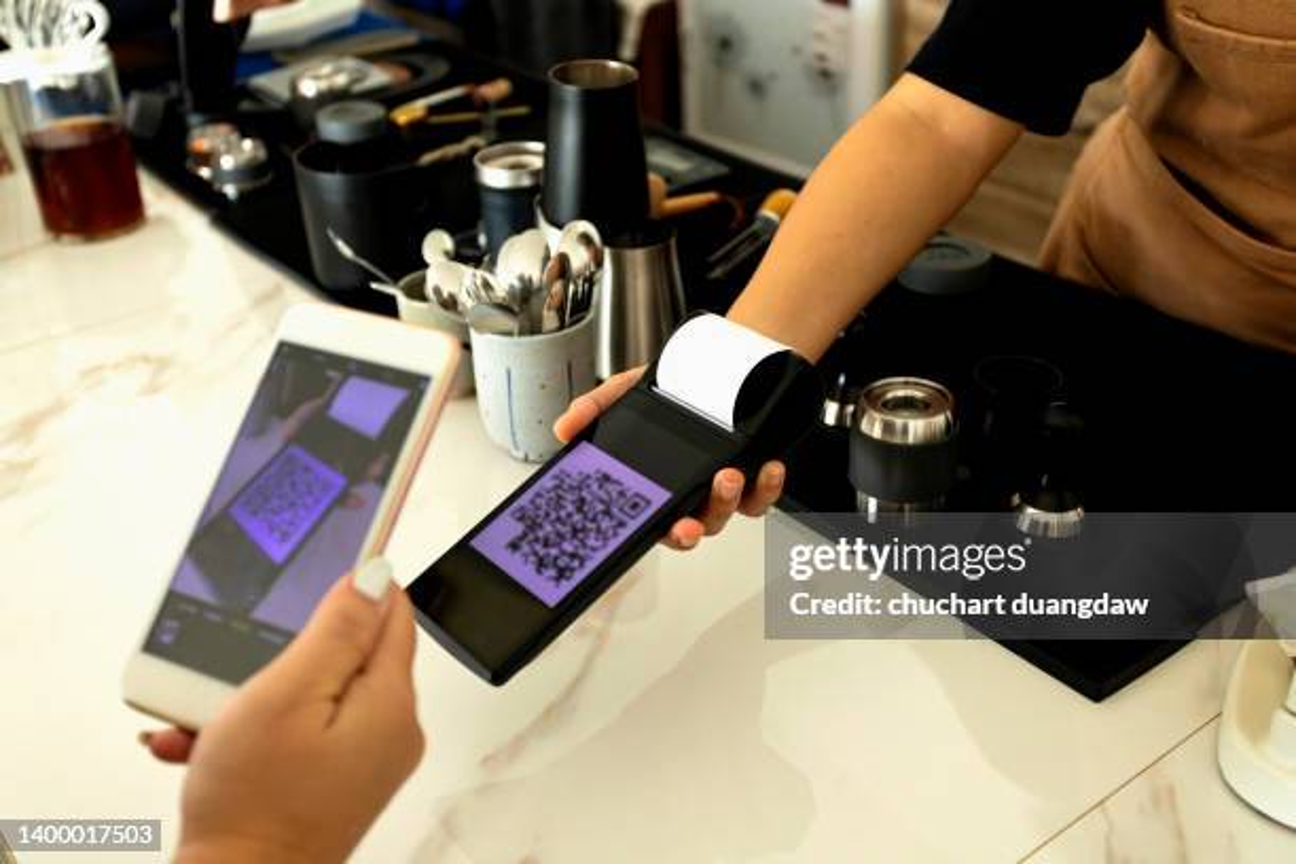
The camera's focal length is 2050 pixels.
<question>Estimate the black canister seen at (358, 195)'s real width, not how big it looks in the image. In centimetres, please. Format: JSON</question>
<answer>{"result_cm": 8.2}</answer>
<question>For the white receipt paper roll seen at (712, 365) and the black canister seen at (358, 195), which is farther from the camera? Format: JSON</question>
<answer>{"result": "black canister"}</answer>
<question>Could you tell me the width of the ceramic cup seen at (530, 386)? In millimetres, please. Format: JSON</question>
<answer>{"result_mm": 88}</answer>
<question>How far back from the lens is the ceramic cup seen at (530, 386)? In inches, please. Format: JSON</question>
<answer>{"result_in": 46.0}</answer>
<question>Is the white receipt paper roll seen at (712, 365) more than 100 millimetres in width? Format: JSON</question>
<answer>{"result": false}</answer>
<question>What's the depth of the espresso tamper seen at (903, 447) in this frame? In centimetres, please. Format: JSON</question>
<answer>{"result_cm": 107.2}</answer>
